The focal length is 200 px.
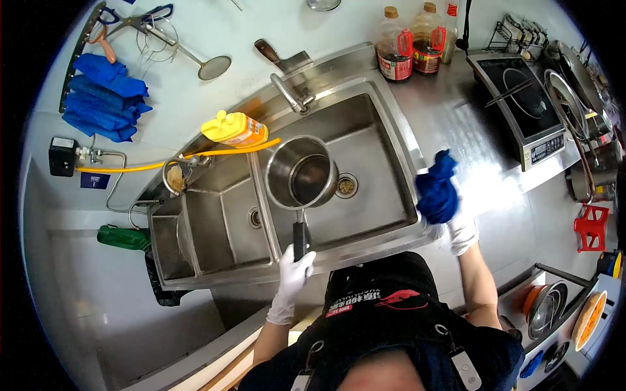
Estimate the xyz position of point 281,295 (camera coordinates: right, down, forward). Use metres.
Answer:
(-0.095, 0.195, 0.399)

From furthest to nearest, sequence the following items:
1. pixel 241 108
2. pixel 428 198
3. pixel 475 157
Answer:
pixel 241 108 → pixel 475 157 → pixel 428 198

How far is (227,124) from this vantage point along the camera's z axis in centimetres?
50.6

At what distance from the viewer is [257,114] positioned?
0.655 meters

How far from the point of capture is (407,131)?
1.784ft

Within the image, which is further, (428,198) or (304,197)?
(304,197)

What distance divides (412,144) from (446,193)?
0.825 ft

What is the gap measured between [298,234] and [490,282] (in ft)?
1.491

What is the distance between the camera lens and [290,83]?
21.96 inches

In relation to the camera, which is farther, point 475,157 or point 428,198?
point 475,157

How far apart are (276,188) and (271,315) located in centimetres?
35.0

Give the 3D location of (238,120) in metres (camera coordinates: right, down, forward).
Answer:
(-0.253, -0.247, 0.505)

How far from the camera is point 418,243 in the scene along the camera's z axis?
20.49 inches

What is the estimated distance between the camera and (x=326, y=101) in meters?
0.648

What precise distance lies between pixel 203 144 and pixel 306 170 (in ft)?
1.740

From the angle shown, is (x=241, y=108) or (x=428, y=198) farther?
(x=241, y=108)

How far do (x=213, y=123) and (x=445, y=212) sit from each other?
618 mm

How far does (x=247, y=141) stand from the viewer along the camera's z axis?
614 mm

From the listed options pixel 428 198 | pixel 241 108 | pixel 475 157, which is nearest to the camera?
pixel 428 198

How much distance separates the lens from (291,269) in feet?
1.337

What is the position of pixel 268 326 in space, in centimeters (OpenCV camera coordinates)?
(-12.5, 26.3, 36.7)

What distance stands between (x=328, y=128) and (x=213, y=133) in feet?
1.565

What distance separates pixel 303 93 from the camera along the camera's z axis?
585mm
